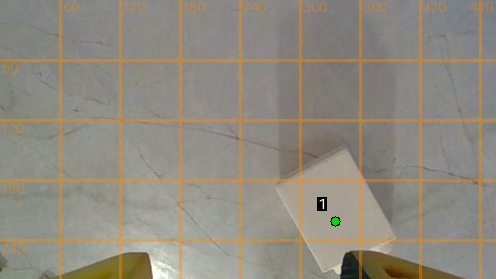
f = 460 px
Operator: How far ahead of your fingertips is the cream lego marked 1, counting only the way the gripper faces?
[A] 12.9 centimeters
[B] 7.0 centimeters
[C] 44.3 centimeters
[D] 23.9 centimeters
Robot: B
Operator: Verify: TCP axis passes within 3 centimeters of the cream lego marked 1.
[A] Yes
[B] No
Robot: B
